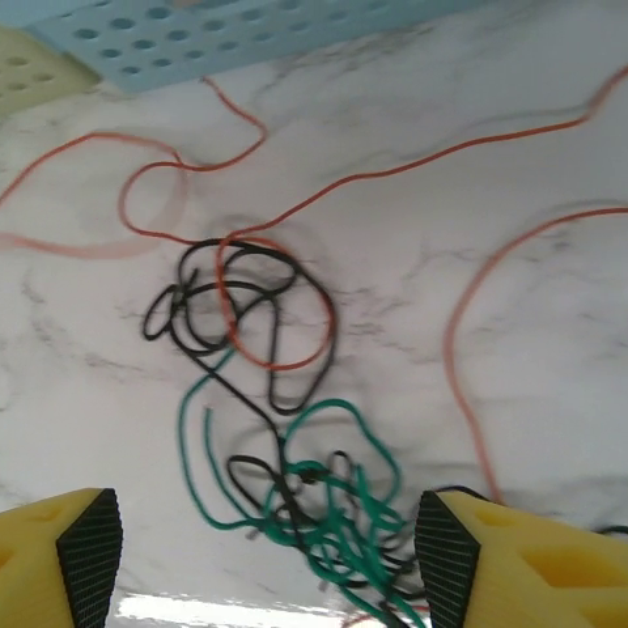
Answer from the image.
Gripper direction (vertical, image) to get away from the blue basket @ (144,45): down.
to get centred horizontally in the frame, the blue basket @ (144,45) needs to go right.
